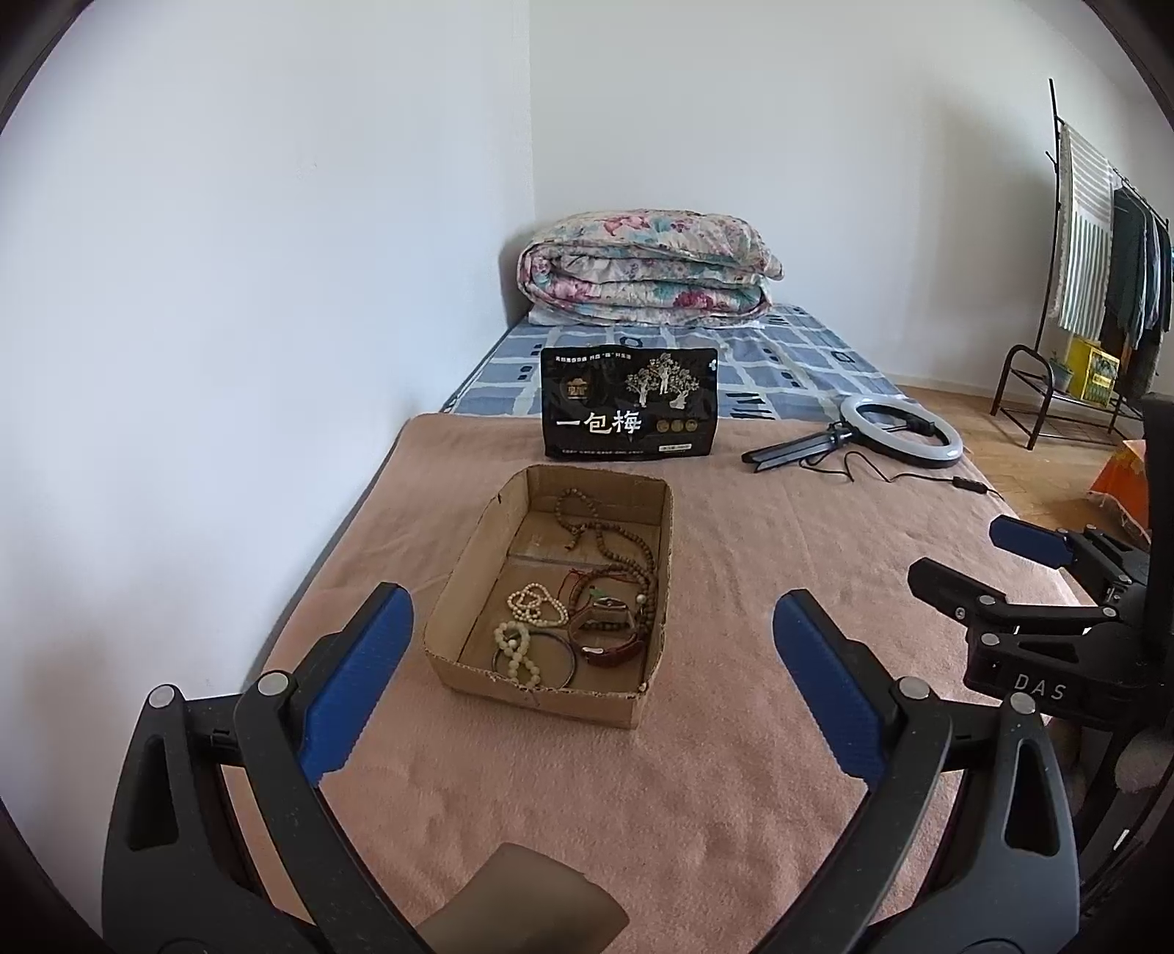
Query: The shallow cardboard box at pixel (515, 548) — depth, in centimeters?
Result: Around 46.6 centimeters
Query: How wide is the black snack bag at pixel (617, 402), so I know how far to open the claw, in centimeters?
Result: Around 14.8 centimeters
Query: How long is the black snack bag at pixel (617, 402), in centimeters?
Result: Around 23.2 centimeters
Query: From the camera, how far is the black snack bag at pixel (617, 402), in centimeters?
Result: Around 58.6 centimeters
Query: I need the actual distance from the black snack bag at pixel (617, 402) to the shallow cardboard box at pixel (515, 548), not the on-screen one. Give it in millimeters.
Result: Around 236 millimeters
